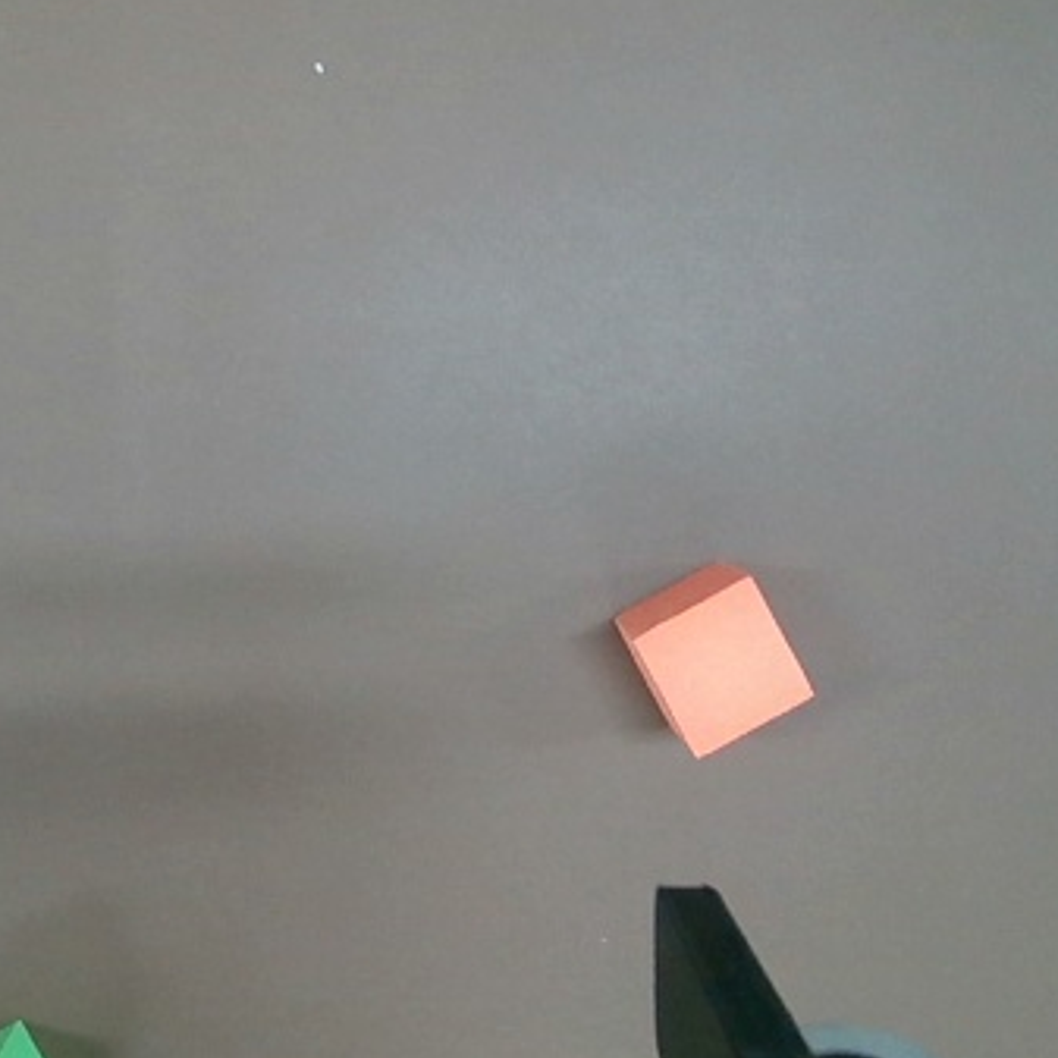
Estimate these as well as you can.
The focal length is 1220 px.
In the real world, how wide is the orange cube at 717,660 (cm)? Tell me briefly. Approximately 6.4 cm.
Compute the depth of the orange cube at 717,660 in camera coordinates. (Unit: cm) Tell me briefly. Estimated at 53.9 cm.
